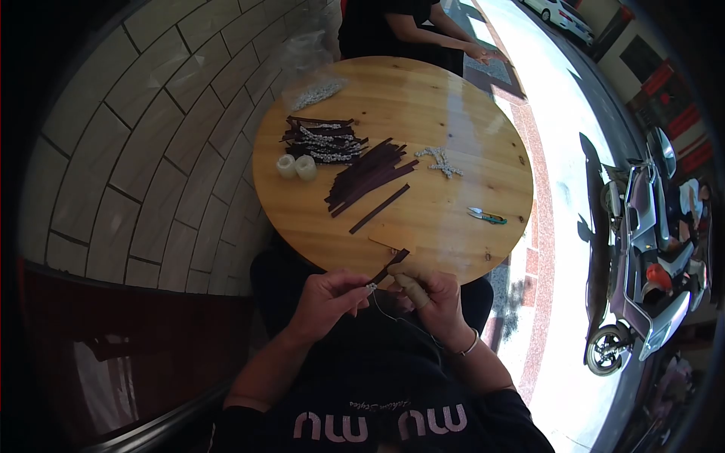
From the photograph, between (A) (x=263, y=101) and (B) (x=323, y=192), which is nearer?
(B) (x=323, y=192)

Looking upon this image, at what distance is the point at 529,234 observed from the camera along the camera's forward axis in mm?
1061

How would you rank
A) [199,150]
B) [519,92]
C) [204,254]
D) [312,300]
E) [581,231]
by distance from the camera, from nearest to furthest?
[312,300] → [199,150] → [204,254] → [581,231] → [519,92]

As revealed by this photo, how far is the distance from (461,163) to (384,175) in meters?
0.201

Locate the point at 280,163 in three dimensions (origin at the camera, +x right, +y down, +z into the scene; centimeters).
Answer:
(-19.2, -17.8, 42.8)

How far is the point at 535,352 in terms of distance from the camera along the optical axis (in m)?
0.942

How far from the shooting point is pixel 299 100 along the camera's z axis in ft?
1.655

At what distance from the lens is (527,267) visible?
1.017 m

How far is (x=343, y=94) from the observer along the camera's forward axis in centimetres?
53.7

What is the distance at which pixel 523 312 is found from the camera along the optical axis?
3.169 feet

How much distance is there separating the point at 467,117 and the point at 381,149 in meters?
0.304

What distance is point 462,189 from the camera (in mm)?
495

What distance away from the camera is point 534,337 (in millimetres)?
950

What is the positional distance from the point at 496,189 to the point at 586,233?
5.300ft

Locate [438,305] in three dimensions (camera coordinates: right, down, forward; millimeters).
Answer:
(76, 65, 255)

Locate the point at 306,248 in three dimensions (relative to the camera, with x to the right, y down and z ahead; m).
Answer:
(-0.130, -0.003, 0.442)

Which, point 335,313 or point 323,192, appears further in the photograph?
point 323,192

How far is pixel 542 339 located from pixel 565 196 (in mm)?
1131

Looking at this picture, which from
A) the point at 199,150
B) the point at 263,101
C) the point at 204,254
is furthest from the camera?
the point at 263,101

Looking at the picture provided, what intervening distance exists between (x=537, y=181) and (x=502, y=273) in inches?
28.18

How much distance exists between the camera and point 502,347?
92.2 cm

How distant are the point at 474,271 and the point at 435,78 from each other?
62.6 centimetres

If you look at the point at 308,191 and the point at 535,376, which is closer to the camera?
the point at 308,191
